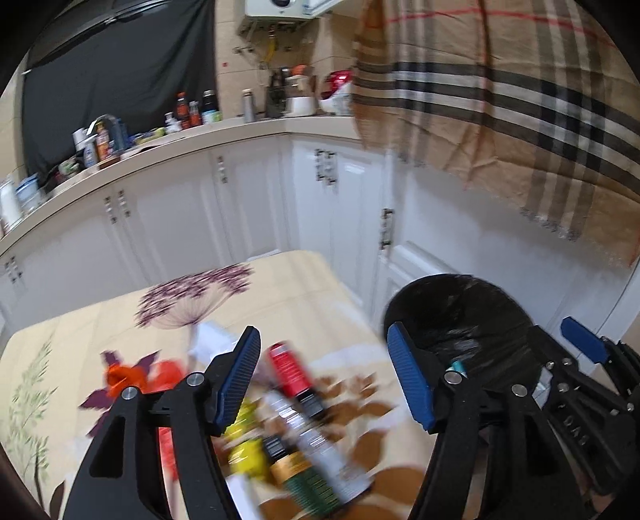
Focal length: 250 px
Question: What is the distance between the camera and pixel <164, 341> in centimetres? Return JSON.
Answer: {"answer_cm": 22.2}

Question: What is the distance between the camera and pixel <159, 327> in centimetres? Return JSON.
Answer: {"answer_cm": 23.7}

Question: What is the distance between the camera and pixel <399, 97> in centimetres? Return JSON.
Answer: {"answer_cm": 37.2}

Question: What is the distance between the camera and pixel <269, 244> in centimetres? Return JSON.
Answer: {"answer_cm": 121.0}

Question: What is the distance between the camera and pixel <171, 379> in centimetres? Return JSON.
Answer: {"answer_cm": 13.7}

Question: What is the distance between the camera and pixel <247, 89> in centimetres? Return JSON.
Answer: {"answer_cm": 114.3}

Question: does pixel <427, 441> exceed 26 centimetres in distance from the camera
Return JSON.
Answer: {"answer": false}

